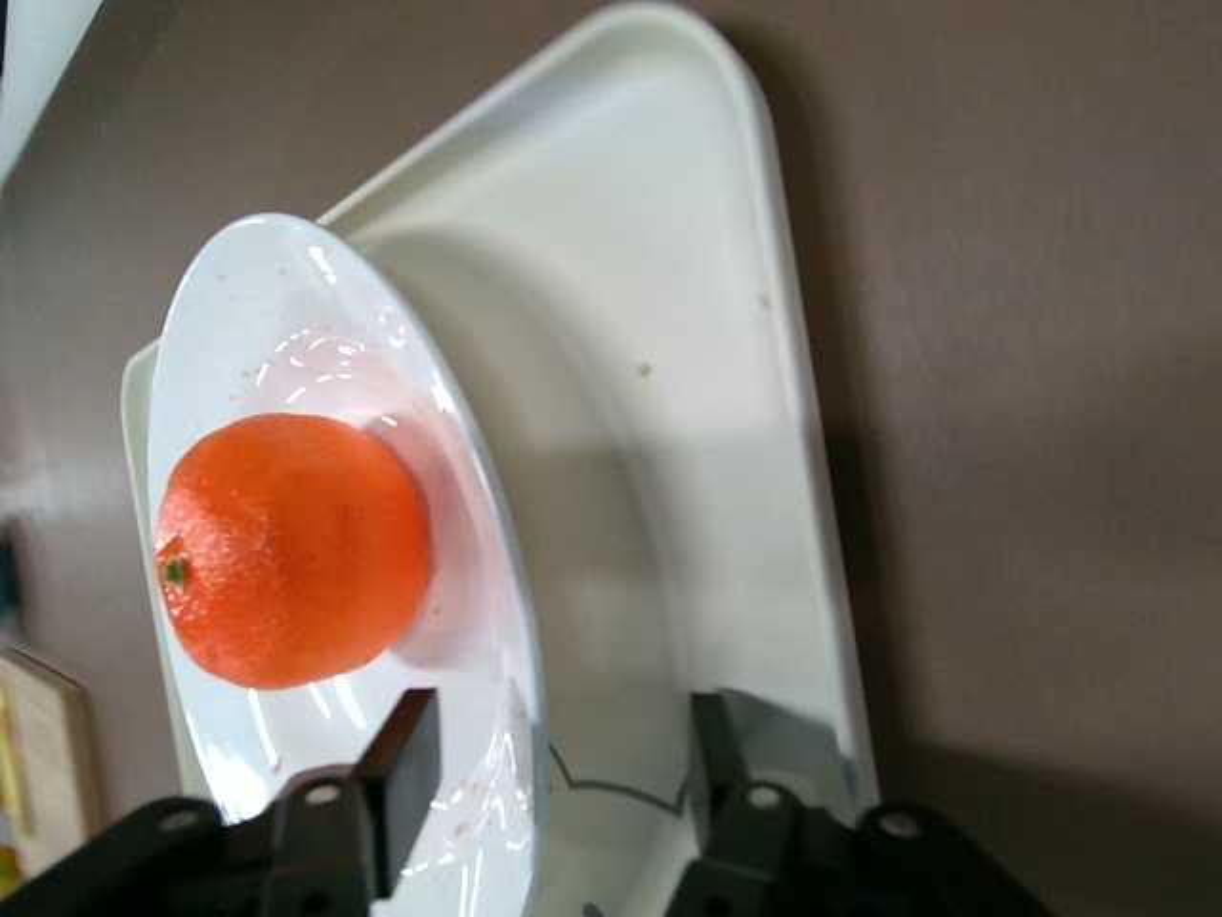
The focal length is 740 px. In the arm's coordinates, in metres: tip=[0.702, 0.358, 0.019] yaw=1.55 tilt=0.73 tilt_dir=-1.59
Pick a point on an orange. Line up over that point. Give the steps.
Orange: at (293, 551)
Where the gripper would land: (607, 709)
Error right in the image ≈ -0.057 m
Error up in the image ≈ 0.039 m
Image right, in the arm's axes = (cos(yaw), sin(yaw)) = (cos(1.55), sin(1.55)) = (0.021, 1.000)
Image up, in the arm's axes = (-sin(yaw), cos(yaw)) = (-1.000, 0.021)
Move = error right × image right + error up × image up = -0.057 × (0.021, 1.000) + 0.039 × (-1.000, 0.021) = (-0.040, -0.056) m
New position = tip + move = (0.702, 0.358) + (-0.040, -0.056) = (0.662, 0.302) m
Distance to move = √((-0.040)² + (-0.056)²) = 0.069 m
Already lined up (within 0.02 m)? 0.069 ≥ 0.02, so no
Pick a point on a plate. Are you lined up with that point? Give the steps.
Plate: at (268, 325)
Where the gripper would land: (607, 709)
Error right in the image ≈ -0.108 m
Error up in the image ≈ 0.094 m
Image right, in the arm's axes = (cos(yaw), sin(yaw)) = (cos(1.55), sin(1.55)) = (0.021, 1.000)
Image up, in the arm's axes = (-sin(yaw), cos(yaw)) = (-1.000, 0.021)
Move = error right × image right + error up × image up = -0.108 × (0.021, 1.000) + 0.094 × (-1.000, 0.021) = (-0.096, -0.106) m
New position = tip + move = (0.702, 0.358) + (-0.096, -0.106) = (0.606, 0.252) m
Distance to move = √((-0.096)² + (-0.106)²) = 0.143 m
Lined up (within 0.02 m)? 0.143 ≥ 0.02, so no
